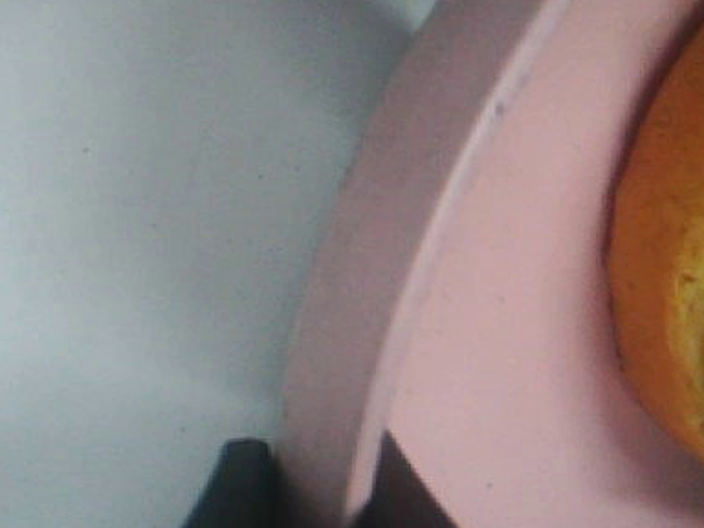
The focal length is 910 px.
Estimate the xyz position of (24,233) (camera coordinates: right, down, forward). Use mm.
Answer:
(-72, -7, 199)

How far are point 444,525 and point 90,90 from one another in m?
0.144

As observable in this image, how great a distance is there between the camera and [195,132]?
0.227 metres

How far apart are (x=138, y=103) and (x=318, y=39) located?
0.196 feet

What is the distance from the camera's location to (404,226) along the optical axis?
0.091 meters

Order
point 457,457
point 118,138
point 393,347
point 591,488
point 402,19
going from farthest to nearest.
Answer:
point 402,19 → point 118,138 → point 591,488 → point 457,457 → point 393,347

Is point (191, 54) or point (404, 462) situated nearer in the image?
point (404, 462)

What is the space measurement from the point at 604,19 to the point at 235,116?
0.119 meters

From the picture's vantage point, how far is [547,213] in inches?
5.65

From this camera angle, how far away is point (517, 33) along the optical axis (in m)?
0.088

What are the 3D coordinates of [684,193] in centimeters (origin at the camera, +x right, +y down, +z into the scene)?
(5.1, -1.1, 14.6)

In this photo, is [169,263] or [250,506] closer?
[250,506]

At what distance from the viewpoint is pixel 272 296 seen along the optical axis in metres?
0.258

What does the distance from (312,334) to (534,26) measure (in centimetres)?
4.1

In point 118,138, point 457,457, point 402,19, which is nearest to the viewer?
point 457,457

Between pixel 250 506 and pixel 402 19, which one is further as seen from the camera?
pixel 402 19

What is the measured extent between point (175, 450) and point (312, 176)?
0.085 metres

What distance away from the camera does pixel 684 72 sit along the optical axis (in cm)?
15.0

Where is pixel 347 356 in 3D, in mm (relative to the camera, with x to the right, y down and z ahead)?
(0, 10, 96)

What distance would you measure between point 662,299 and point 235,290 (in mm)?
127

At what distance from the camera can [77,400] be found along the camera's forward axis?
0.219 meters

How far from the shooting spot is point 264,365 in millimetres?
262

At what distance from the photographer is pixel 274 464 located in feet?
0.355
